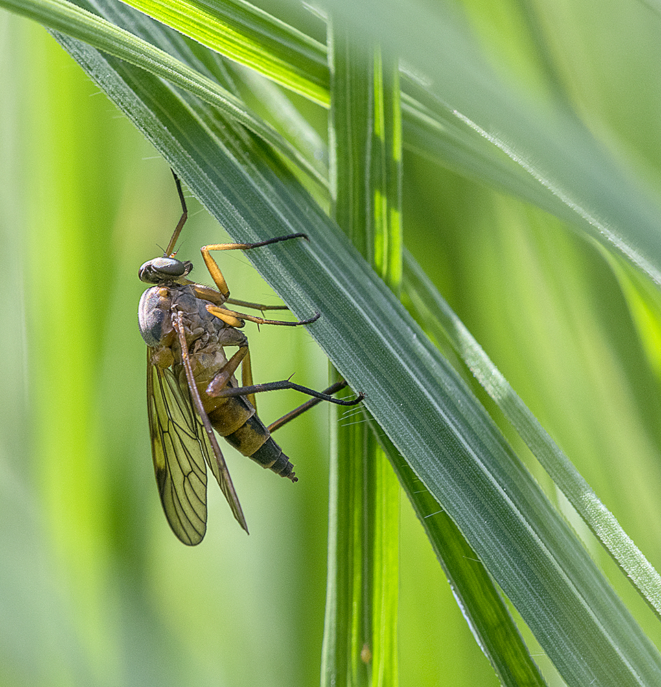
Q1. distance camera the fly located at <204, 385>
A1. 1.8 in.

